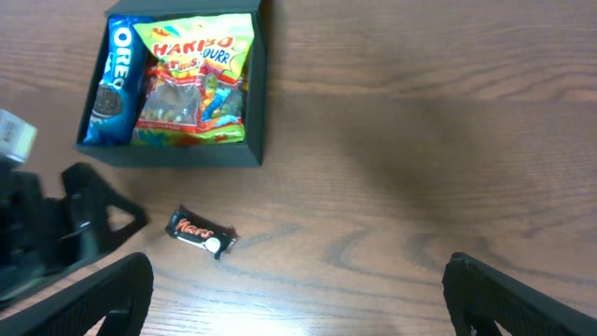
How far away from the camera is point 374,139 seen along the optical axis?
392 mm

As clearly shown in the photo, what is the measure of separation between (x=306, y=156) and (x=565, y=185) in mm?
313

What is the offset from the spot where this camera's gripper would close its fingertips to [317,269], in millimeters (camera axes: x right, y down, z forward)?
(25, 84, 255)

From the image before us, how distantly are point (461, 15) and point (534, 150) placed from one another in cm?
21.9

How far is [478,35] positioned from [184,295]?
52.0 centimetres

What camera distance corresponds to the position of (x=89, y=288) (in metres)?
0.070

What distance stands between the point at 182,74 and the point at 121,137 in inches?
3.91

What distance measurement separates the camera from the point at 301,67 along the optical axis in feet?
1.414

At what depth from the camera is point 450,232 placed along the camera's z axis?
0.351 m

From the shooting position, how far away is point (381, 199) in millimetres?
368

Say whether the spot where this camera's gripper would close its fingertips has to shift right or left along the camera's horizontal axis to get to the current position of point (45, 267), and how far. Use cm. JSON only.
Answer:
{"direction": "left", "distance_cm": 13.9}

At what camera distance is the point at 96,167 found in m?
0.407

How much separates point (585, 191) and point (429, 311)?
235mm

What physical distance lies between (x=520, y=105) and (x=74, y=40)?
2.171 ft

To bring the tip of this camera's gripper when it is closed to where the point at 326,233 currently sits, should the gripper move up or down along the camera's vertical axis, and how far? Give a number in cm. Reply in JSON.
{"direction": "down", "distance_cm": 4.5}

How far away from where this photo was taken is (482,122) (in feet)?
1.272

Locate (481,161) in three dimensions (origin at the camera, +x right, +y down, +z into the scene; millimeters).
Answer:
(231, -6, 373)

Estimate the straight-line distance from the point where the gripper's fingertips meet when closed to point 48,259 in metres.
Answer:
0.158

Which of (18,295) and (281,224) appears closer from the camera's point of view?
(18,295)

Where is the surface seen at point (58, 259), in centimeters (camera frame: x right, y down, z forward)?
(-13.8, 5.4, 17.3)

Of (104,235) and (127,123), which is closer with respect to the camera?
(104,235)

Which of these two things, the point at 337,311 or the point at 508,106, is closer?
the point at 337,311

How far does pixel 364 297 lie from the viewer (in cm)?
33.7

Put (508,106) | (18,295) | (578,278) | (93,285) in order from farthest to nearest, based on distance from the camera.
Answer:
(508,106), (578,278), (18,295), (93,285)

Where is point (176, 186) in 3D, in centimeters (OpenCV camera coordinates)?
(-15.4, 2.5, 39.1)

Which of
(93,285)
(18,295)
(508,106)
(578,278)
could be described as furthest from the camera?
(508,106)

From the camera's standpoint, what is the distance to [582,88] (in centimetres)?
39.3
